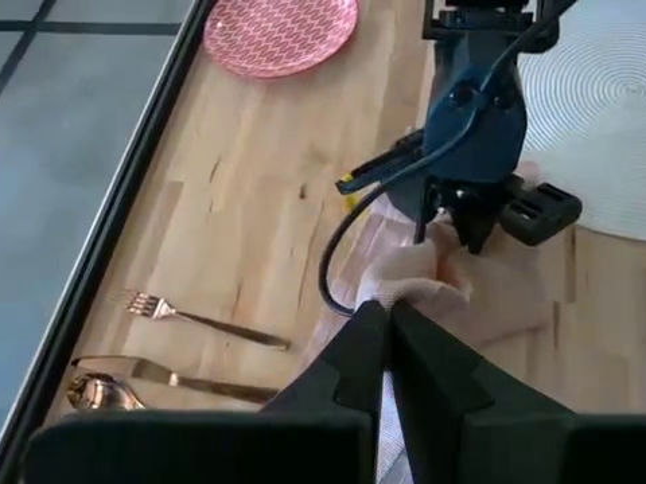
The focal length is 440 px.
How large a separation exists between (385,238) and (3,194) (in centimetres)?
165.1

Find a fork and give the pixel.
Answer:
(199, 320)

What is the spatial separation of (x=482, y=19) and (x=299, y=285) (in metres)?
0.290

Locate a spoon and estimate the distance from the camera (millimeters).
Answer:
(113, 391), 435 millimeters

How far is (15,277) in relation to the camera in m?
1.434

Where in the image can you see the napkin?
(411, 295)

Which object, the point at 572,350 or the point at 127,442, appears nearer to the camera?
the point at 127,442

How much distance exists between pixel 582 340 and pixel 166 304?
1.352ft

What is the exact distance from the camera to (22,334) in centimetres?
135.0

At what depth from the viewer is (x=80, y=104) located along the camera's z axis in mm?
1702

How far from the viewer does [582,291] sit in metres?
0.402

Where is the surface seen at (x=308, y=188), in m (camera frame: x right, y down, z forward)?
(-0.015, -0.060, 0.499)

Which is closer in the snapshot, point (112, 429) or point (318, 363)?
point (112, 429)

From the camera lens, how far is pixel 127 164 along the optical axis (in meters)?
0.542

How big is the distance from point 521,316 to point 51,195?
161.8 centimetres

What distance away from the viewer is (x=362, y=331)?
0.281 feet

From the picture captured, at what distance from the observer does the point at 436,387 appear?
67mm

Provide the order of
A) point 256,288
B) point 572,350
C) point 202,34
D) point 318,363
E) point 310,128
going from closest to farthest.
point 318,363, point 572,350, point 256,288, point 310,128, point 202,34

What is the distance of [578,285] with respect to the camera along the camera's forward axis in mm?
405

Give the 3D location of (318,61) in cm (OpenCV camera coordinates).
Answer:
(-0.5, -23.2, 56.1)
